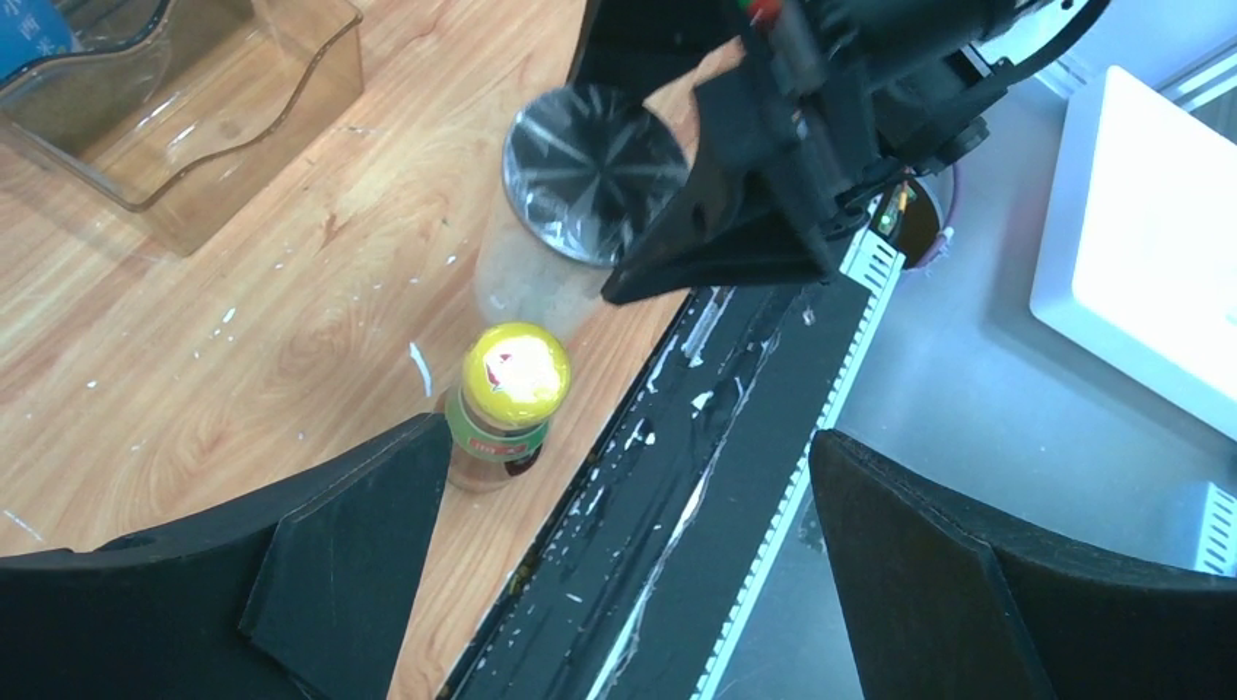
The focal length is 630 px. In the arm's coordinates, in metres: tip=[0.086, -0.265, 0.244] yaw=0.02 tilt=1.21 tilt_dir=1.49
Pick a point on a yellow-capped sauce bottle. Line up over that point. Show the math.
Yellow-capped sauce bottle: pixel (508, 394)
Where the gripper would land: (516, 510)
Error right in the image: about -0.025 m
Error up in the image: about 0.018 m
Image right, in the arm's axes = (cos(yaw), sin(yaw)) = (cos(0.02), sin(0.02)) = (1.000, 0.020)
Image up, in the arm's axes = (-sin(yaw), cos(yaw)) = (-0.020, 1.000)
Move = error right * image right + error up * image up = -0.025 * (1.000, 0.020) + 0.018 * (-0.020, 1.000) = (-0.025, 0.017) m
Target = tip + move = (0.086, -0.265) + (-0.025, 0.017) = (0.061, -0.248) m
Length of the move = sqrt((-0.025)^2 + 0.017^2) = 0.030 m
Lined up to begin with (within 0.02 m)? 0.030 >= 0.02, so no
